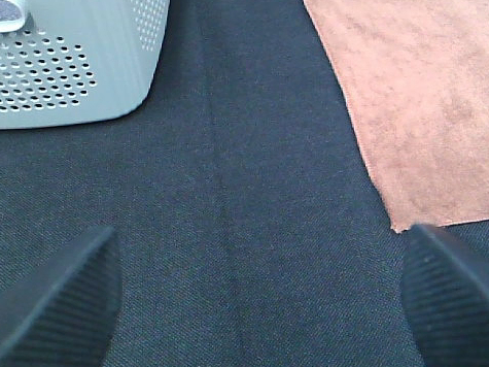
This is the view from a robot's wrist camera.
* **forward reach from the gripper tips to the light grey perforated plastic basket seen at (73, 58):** 28.7 cm
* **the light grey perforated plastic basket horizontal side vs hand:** Left
